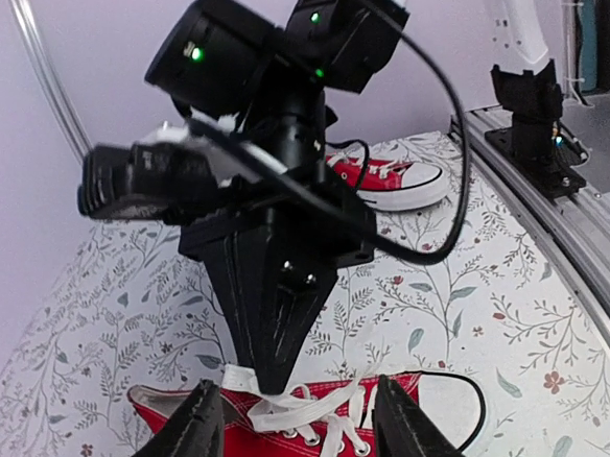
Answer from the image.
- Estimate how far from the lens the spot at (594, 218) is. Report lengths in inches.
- Approximately 13 inches
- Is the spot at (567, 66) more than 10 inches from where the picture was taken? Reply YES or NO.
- YES
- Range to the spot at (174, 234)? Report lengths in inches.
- Approximately 21 inches
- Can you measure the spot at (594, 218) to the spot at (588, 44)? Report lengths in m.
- Approximately 0.46 meters
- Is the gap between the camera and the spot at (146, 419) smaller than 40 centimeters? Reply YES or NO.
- YES
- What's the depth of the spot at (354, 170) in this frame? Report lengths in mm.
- Approximately 443 millimeters
